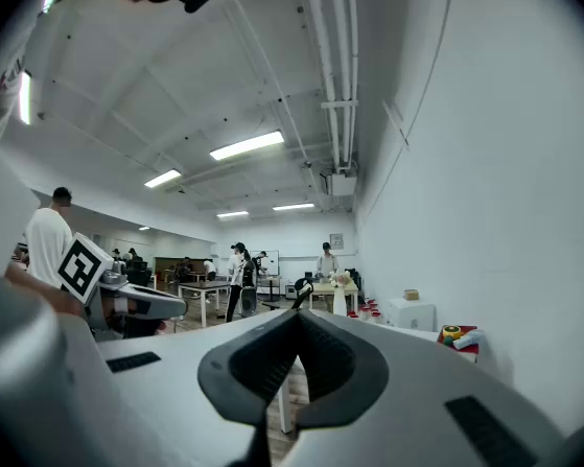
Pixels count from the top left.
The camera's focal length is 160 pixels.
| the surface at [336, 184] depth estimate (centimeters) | 355 |
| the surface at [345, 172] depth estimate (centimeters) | 322 |
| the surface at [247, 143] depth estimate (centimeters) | 219 |
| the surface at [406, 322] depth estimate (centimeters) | 88 |
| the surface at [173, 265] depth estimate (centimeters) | 527 |
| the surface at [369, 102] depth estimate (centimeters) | 180 |
